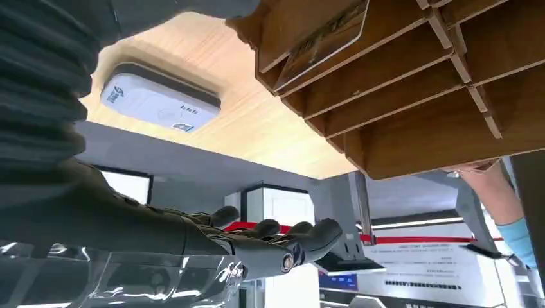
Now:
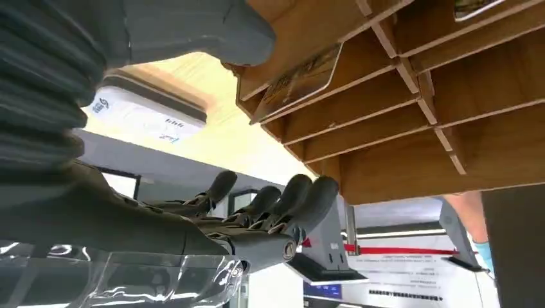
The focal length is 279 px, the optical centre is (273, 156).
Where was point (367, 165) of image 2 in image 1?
[391, 138]
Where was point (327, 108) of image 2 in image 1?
[350, 76]
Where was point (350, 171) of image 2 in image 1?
[373, 146]
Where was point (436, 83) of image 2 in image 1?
[468, 38]
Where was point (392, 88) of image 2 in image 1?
[422, 46]
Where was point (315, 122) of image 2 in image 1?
[338, 91]
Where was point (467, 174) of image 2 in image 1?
[503, 138]
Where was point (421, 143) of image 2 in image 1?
[450, 110]
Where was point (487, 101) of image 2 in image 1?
[530, 51]
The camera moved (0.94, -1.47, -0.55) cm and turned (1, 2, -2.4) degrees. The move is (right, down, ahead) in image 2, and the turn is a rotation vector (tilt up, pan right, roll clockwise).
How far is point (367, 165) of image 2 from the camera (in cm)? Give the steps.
Same point in image 1: (391, 138)
Lens distortion: small
Without the rotation = (391, 138) rotated by (-1, -2, 2.4) degrees = (380, 148)
Disparity in y = 148 − 165 = -17 px
Pixels from centre = 148 − 156 = -8 px
Depth = (focal length × move down − pixels from centre × move ahead) ÷ disparity = (279 × (-1.47) − (-8) × (-0.55)) ÷ (-17) = (-410.13 − 4.4) ÷ (-17) = -414.53 ÷ (-17) = 24.4 cm
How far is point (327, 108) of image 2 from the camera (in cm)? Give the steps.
Same point in image 1: (350, 76)
Lens distortion: small
Without the rotation = (350, 76) rotated by (-1, -2, 2.4) degrees = (342, 85)
Disparity in y = 85 − 108 = -23 px
Pixels from centre = 85 − 156 = -71 px
Depth = (focal length × move down − pixels from centre × move ahead) ÷ disparity = (279 × (-1.47) − (-71) × (-0.55)) ÷ (-23) = (-410.13 − 39.05) ÷ (-23) = -449.18 ÷ (-23) = 19.5 cm
